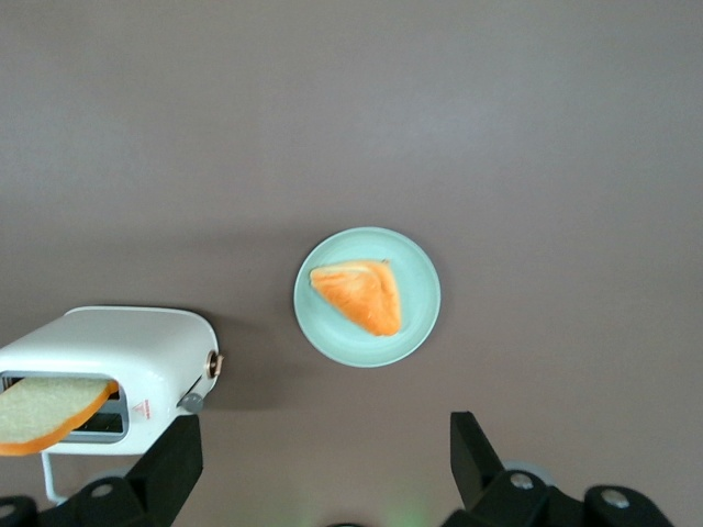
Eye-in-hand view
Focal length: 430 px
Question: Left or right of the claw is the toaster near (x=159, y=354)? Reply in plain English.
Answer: The toaster near (x=159, y=354) is positioned to the gripper's left.

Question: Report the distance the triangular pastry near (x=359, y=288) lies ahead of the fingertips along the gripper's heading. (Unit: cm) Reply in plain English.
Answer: Counting only the direction the gripper points, the triangular pastry near (x=359, y=288) is ahead of the jaw tips by 40.5 cm.

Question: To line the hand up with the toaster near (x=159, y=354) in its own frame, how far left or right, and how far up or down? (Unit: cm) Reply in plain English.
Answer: In gripper coordinates, pointing the fingers straight at the toaster near (x=159, y=354) calls for a shift of 22.0 cm to the left and 9.2 cm down.

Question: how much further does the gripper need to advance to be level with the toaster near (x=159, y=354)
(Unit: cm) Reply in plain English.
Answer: The fingertips would come level with the toaster near (x=159, y=354) after a forward move of 32.3 cm.

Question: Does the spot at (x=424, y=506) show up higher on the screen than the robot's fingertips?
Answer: No.

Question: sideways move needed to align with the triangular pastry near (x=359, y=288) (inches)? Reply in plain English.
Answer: The side-to-side move that centers the gripper on the triangular pastry near (x=359, y=288) is 0.5 in to the right.

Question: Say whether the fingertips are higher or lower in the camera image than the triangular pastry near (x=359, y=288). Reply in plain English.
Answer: In the camera image, the fingertips appear lower than the triangular pastry near (x=359, y=288).

